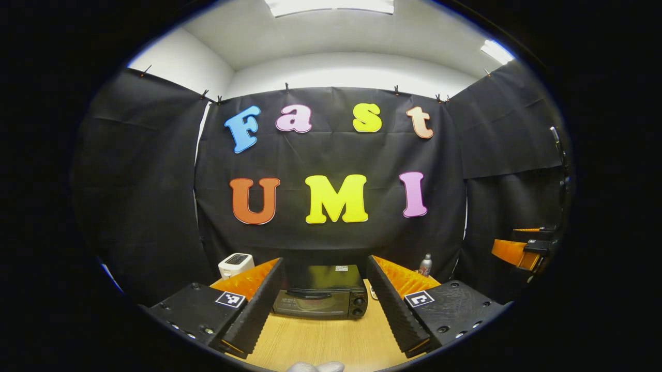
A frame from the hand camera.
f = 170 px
distance to the spot at (289, 104) minus distance to the smooth white plastic toaster at pixel (236, 263) (mm) = 287
measured depth of the spot at (239, 205) (mm) = 811
distance from camera to the black oven at pixel (321, 297) (mm) = 366
the bottle at pixel (425, 264) z-depth (mm) = 547
range the spot at (239, 205) to the spot at (442, 115) (mm) = 1445
